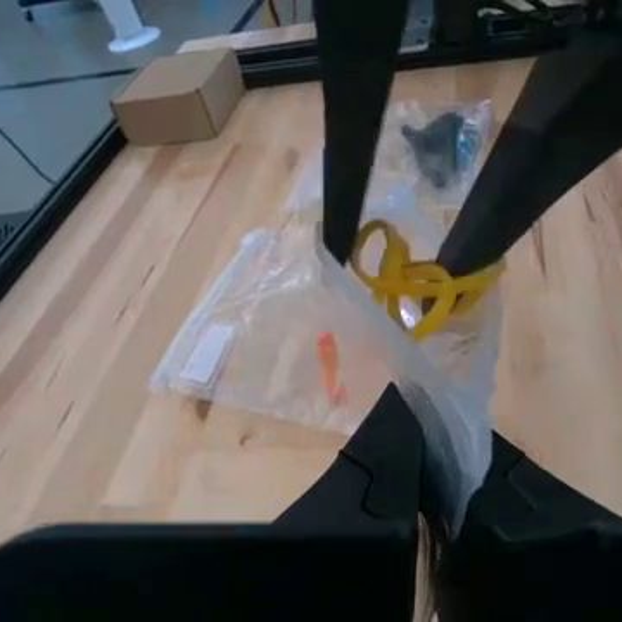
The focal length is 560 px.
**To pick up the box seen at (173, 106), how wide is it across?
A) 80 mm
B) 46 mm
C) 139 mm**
C

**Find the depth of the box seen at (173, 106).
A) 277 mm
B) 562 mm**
B

